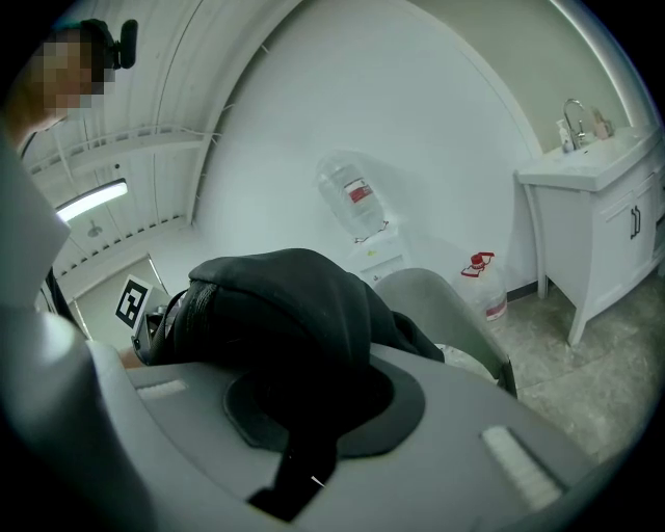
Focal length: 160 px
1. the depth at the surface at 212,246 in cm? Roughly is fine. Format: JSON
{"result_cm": 266}
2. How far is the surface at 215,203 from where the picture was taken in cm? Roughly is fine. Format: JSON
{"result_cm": 203}
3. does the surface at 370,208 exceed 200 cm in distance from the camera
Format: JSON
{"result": false}
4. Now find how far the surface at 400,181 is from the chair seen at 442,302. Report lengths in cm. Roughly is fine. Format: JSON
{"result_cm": 77}
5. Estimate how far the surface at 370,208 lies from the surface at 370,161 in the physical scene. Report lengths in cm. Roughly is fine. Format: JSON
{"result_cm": 35}
